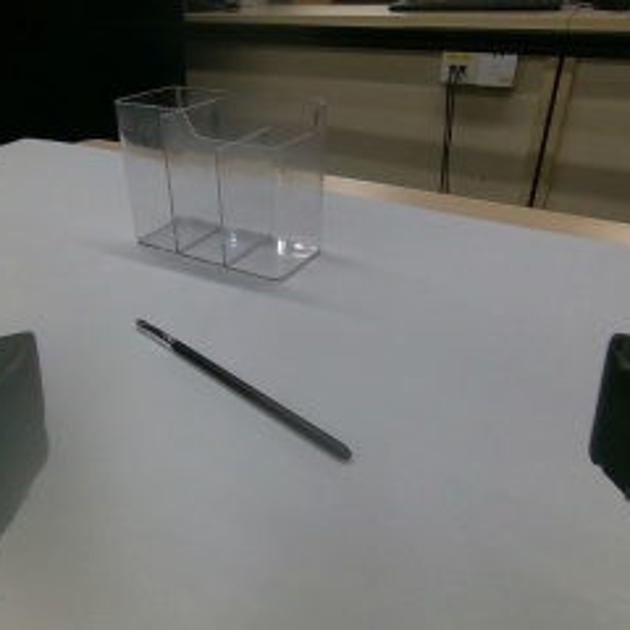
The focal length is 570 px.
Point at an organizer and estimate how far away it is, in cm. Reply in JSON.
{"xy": [219, 148], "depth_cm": 33.2}
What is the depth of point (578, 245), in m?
0.390
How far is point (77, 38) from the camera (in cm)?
113.1
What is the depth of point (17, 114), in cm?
104.2
